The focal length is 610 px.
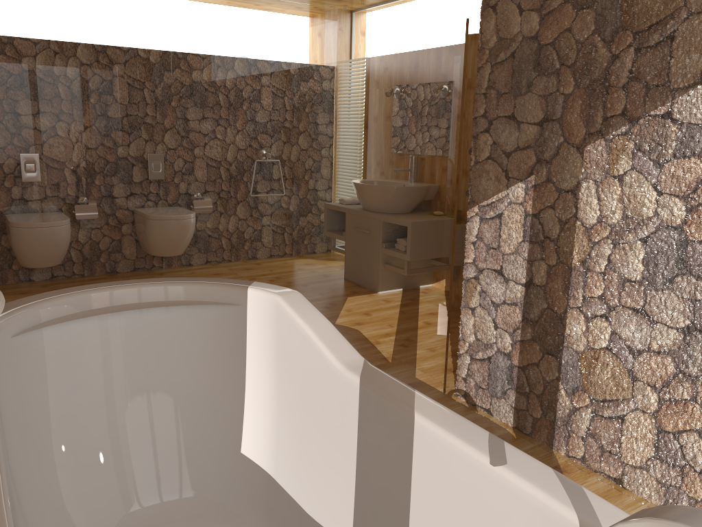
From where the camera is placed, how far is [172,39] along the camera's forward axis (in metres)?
4.67

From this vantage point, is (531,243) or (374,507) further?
(531,243)

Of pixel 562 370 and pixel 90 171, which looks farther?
pixel 90 171

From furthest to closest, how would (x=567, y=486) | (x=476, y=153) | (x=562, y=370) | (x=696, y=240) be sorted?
(x=476, y=153) > (x=562, y=370) > (x=696, y=240) > (x=567, y=486)

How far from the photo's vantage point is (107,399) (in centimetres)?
174

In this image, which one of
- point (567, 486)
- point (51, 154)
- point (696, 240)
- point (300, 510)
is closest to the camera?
point (567, 486)

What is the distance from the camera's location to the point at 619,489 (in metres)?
2.02

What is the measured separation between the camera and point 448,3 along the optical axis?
14.6 feet

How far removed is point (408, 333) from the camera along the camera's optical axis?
3.56 meters

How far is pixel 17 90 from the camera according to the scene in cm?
418

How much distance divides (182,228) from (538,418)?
3.07 meters

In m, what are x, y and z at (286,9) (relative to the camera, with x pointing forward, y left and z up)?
(5.12, 0.55, 2.14)

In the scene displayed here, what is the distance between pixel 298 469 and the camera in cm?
161

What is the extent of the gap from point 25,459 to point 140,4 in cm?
393

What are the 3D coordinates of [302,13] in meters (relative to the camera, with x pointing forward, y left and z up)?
(5.21, 0.41, 2.14)

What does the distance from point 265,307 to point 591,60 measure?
1302mm

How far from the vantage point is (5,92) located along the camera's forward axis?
415 cm

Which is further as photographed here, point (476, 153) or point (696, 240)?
point (476, 153)

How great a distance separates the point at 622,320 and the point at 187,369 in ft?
4.52

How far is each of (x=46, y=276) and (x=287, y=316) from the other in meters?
3.54

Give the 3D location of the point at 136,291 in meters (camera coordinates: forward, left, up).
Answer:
(1.78, 0.63, -0.08)

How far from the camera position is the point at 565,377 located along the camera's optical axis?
2.16 metres

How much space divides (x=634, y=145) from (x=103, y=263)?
4005 millimetres
